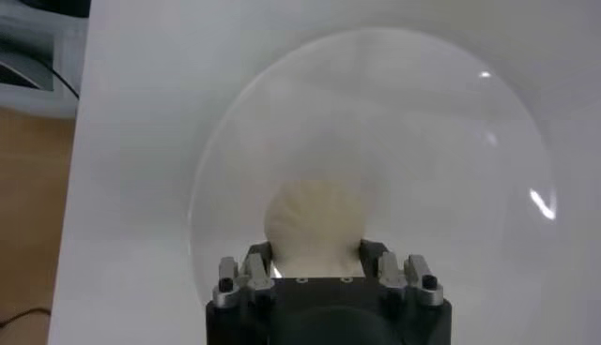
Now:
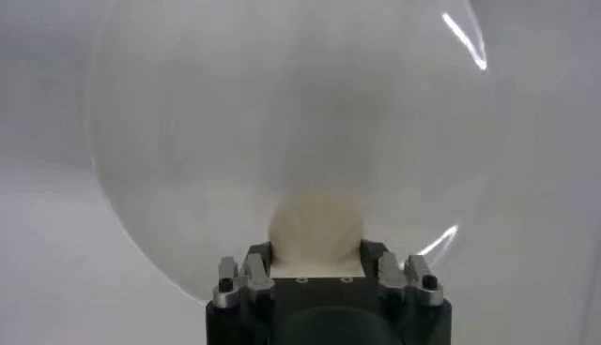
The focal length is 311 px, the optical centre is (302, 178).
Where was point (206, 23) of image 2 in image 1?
[294, 137]
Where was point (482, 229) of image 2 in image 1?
[539, 323]
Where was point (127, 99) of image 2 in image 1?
[221, 205]
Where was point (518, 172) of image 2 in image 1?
[575, 267]
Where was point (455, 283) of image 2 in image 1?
out of view
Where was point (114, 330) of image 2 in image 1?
out of view
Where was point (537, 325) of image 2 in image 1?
out of view
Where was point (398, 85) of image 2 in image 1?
[463, 189]
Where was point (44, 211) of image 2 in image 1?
[136, 302]
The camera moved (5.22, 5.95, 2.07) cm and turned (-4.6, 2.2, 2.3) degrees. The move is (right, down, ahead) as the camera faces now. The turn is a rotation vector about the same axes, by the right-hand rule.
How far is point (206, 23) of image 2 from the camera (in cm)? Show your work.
Match in image 1: (294, 137)
Lens distortion: small
With the camera's turn undone = (294, 137) rotated by (4.6, -2.2, -2.3) degrees = (280, 112)
Parallax in y = 112 - 23 = 89 px
Pixels from centre = 112 - 178 = -66 px
Depth = (focal length * move down - pixels from centre * move ahead) / parallax = (311 * 5.95 - (-66) * 2.07) / 89 = (1850.45 - (-136.62)) / 89 = 1987.07 / 89 = 22.3 cm
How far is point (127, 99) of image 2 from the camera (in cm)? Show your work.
Match in image 1: (221, 205)
Lens distortion: small
With the camera's turn undone = (221, 205) rotated by (4.6, -2.2, -2.3) degrees = (209, 184)
Parallax in y = 184 - 99 = 85 px
Pixels from centre = 184 - 178 = 6 px
Depth = (focal length * move down - pixels from centre * move ahead) / parallax = (311 * 5.95 - 6 * 2.07) / 85 = (1850.45 - 12.42) / 85 = 1838.03 / 85 = 21.6 cm
